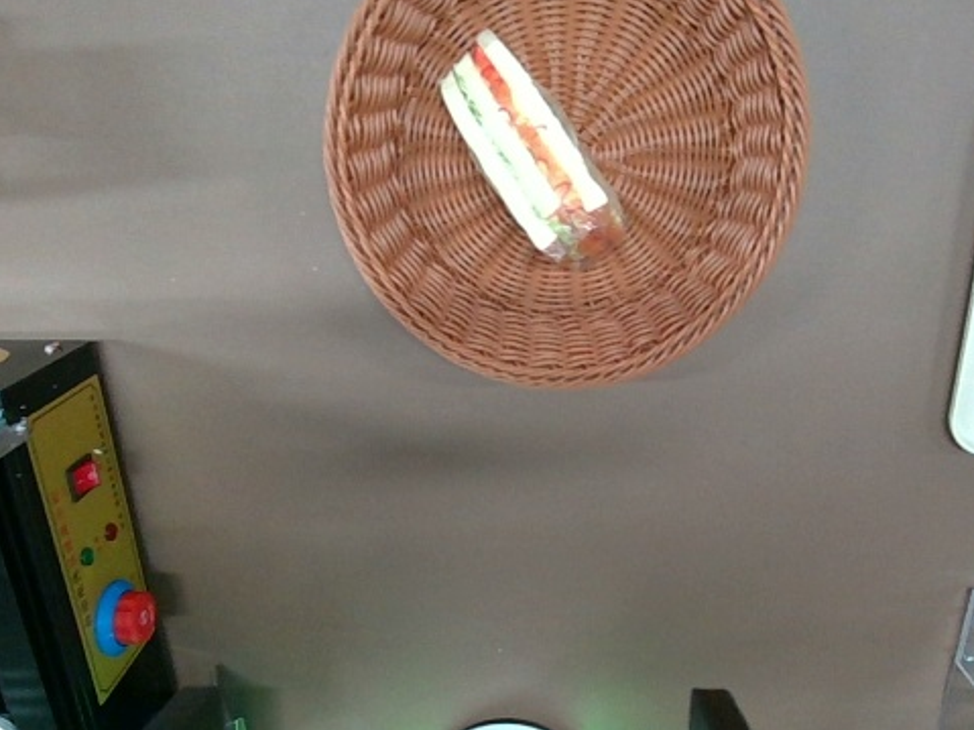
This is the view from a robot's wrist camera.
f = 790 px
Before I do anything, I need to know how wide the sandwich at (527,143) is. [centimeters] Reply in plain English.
The true width of the sandwich at (527,143) is 5.3 centimetres.

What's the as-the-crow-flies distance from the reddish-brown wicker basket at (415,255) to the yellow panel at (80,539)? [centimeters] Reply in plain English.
The real-world distance between the reddish-brown wicker basket at (415,255) and the yellow panel at (80,539) is approximately 31.5 centimetres.

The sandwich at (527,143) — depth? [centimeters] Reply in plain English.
The camera sees the sandwich at (527,143) at a depth of 43.8 centimetres.

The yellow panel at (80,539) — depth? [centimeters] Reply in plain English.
Judging by eye, the yellow panel at (80,539) is 56.2 centimetres from the camera.

